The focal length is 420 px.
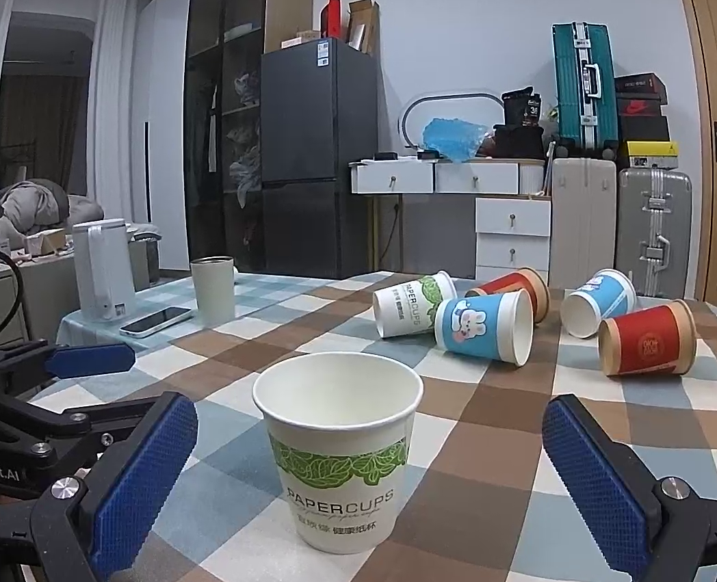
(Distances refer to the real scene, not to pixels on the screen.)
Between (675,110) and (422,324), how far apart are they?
7.354 feet

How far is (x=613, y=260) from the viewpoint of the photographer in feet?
5.188

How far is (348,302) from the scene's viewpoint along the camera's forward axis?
24.40 inches

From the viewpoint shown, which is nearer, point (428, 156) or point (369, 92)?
point (428, 156)

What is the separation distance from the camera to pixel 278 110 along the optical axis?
2196 mm

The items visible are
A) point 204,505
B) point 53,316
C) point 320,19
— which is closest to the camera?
point 204,505

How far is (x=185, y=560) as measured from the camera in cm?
16.2

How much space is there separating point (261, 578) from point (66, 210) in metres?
1.973

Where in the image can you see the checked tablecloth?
[488,549]

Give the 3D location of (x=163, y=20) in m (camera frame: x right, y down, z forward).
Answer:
(-1.594, -2.168, 2.608)

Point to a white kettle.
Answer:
(105, 279)

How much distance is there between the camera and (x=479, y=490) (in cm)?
21.5

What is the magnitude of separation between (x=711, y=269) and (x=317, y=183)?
7.392 feet

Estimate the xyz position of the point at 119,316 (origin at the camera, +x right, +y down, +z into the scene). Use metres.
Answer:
(-0.554, 0.062, 0.860)

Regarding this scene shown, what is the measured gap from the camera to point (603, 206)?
155.5 centimetres

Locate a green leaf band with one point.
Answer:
(339, 450)

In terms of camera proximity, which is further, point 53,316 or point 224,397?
point 53,316

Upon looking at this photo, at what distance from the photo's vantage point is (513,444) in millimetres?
256

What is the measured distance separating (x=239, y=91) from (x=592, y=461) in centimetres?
283.4

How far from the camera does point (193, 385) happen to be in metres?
0.356
